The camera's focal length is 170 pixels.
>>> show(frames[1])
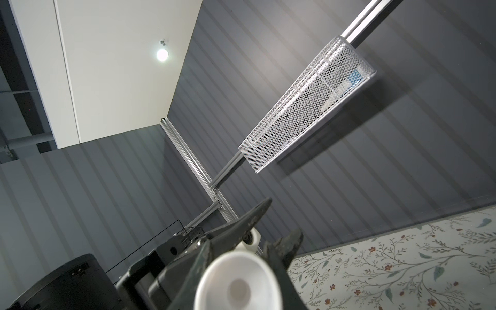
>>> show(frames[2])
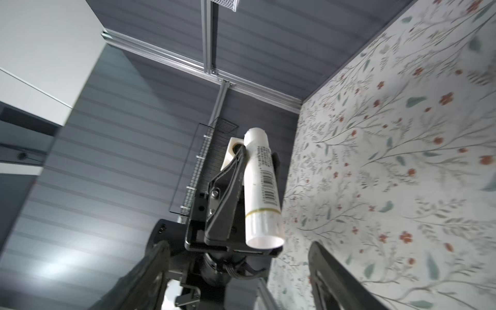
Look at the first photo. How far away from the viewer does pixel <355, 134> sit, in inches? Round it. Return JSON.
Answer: {"answer_in": 19}
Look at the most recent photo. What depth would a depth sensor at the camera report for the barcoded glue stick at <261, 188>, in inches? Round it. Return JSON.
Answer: {"answer_in": 5}
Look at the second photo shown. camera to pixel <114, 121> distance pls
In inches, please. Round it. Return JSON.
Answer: {"answer_in": 29}
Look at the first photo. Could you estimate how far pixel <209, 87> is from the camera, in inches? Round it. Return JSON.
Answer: {"answer_in": 30}
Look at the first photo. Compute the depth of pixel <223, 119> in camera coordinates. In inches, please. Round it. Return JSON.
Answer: {"answer_in": 30}
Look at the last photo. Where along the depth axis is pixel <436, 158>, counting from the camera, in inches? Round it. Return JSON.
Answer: {"answer_in": 10}
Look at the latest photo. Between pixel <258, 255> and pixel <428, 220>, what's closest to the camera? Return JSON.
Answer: {"answer": "pixel <258, 255>"}
